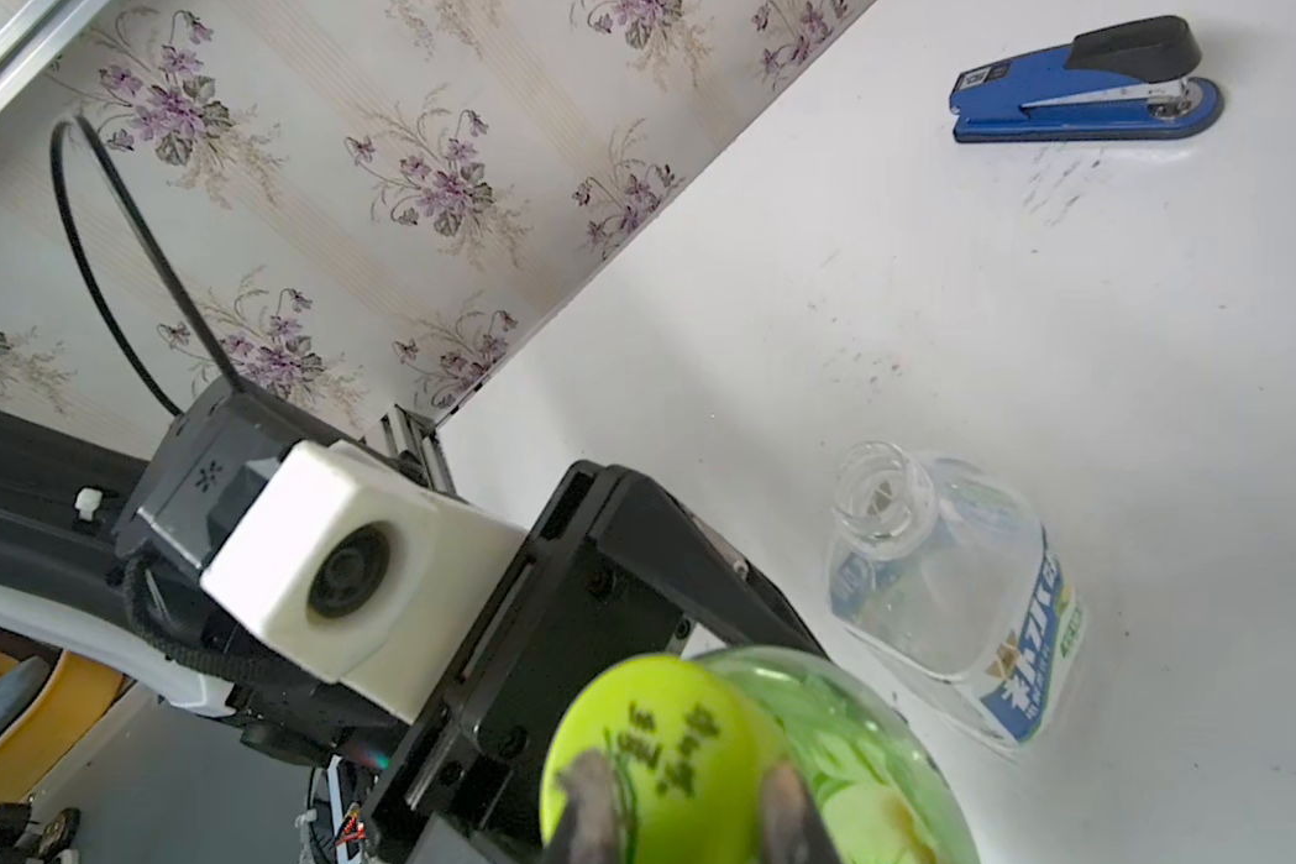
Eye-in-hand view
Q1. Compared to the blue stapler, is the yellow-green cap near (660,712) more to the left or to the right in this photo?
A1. Left.

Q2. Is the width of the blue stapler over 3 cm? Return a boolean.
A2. True

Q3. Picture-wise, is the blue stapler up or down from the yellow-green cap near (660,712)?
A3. Up.

